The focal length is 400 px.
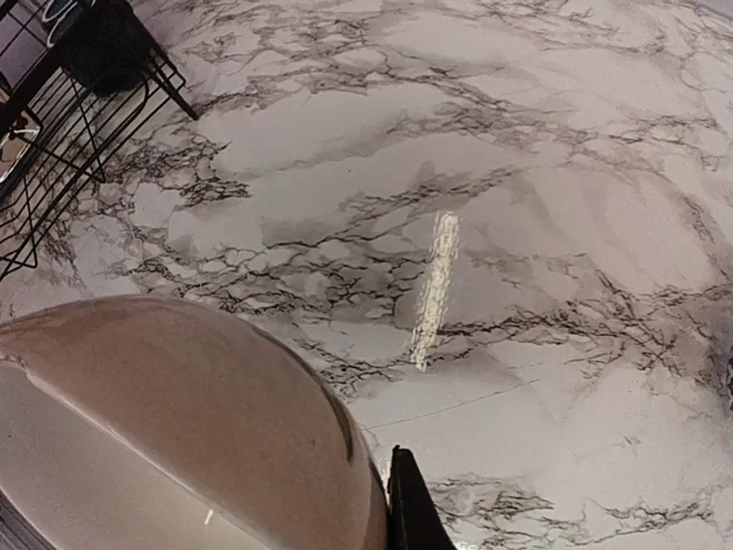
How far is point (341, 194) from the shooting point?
0.900ft

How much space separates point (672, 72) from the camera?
24.1 centimetres

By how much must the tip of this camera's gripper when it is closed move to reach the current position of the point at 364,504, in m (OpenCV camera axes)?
(0.000, -0.007, -0.026)

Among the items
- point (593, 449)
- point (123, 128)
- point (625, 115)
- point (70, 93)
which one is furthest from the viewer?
point (70, 93)

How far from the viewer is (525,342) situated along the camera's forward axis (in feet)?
0.749

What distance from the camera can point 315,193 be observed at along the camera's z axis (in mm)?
279

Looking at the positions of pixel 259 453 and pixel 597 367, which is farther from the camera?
pixel 597 367

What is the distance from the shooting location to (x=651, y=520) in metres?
0.180

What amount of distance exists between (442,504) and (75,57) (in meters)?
0.477

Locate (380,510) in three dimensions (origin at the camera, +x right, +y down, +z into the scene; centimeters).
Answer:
(0.5, 4.7, 6.8)

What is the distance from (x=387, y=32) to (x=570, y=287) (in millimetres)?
255

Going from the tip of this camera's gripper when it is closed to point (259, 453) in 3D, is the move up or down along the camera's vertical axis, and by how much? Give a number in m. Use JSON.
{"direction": "up", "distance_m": 0.021}

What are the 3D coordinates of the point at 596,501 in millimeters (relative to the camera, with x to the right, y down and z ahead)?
(156, 149, 194)

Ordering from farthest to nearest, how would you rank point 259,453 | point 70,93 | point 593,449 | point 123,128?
point 70,93 → point 123,128 → point 593,449 → point 259,453

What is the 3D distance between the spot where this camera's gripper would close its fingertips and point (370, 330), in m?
0.157

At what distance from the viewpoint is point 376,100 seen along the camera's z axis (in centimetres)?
28.7

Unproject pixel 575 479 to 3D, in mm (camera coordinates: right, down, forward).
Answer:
(139, 132, 201)

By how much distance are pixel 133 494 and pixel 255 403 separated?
8.0 centimetres

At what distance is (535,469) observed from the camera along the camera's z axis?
0.209m

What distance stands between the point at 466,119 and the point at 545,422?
21.5cm

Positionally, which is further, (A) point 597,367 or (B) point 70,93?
(B) point 70,93

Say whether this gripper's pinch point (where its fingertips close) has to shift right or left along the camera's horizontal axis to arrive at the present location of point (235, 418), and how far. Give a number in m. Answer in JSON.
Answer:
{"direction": "left", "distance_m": 0.022}

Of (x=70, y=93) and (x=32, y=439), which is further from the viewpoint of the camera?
(x=70, y=93)

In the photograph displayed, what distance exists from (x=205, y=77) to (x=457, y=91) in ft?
0.779

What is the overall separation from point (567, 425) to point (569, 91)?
0.245 meters

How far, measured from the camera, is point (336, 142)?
0.935ft

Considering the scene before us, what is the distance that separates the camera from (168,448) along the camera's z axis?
1.98 inches
